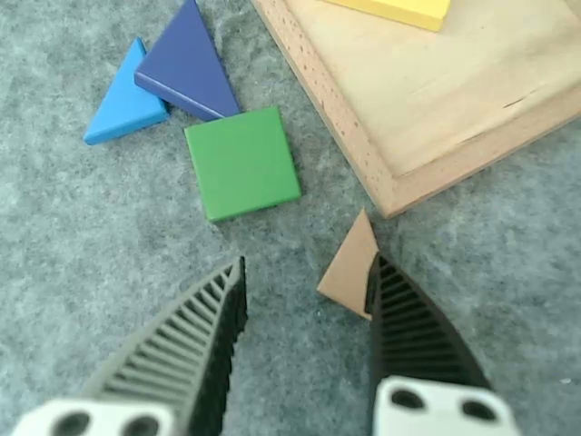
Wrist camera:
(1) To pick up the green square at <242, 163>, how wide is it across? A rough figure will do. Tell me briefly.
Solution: For the green square at <242, 163>, the width is 0.03 m.
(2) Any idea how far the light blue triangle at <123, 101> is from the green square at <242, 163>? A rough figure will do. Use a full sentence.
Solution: The actual distance between the light blue triangle at <123, 101> and the green square at <242, 163> is close to 0.05 m.
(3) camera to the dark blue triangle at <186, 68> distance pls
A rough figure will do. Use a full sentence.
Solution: The range from the camera to the dark blue triangle at <186, 68> is 0.15 m.
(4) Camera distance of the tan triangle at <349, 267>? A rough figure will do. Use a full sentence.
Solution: The z-distance from the camera to the tan triangle at <349, 267> is 0.13 m.
